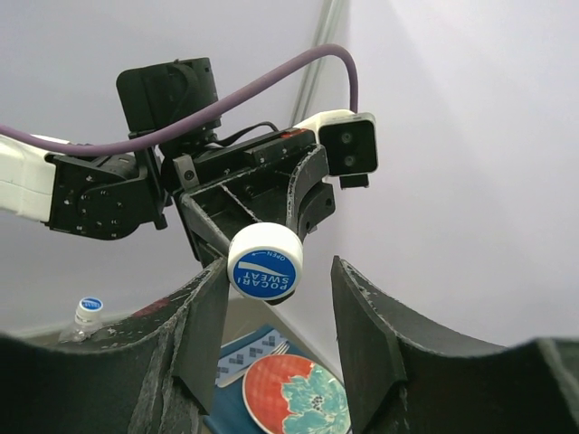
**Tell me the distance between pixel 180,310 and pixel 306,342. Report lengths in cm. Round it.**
approximately 85 centimeters

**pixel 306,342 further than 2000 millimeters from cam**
no

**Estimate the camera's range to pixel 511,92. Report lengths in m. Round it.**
approximately 0.57 meters

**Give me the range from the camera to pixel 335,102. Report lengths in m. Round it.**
approximately 0.85 meters

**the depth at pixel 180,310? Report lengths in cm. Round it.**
approximately 9 centimeters

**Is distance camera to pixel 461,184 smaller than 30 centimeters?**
no

